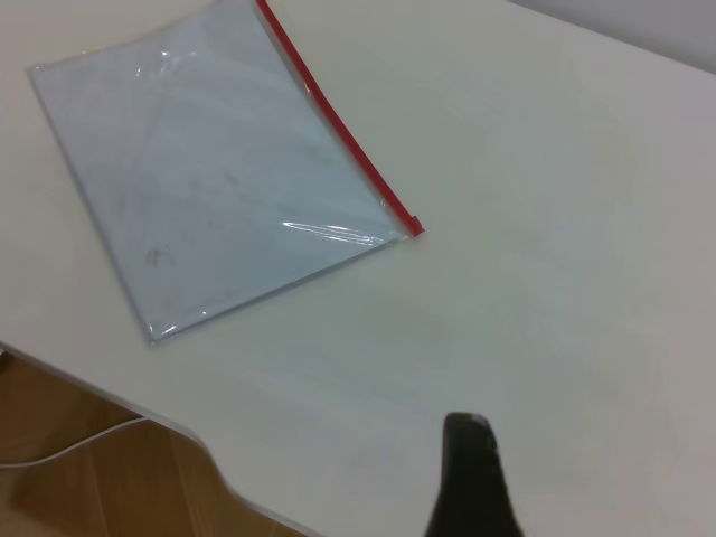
Pixel (289, 233) closer than pixel (342, 59)? Reply YES or NO.
Answer: YES
Can you measure the bag @ (212, 169) to pixel (545, 123)?
Answer: 12.5 inches
Depth reading at the bag @ (212, 169)?
Answer: 23.3 inches
Range to pixel (545, 123)?
Answer: 25.8 inches
Pixel (405, 311) is how far from the camera?
Answer: 21.0 inches
What's the z-distance of pixel (161, 17) from the camera?
Answer: 27.1 inches
Measured from the camera, is pixel (280, 100) farther than pixel (194, 349)? Reply YES or NO.
Answer: YES
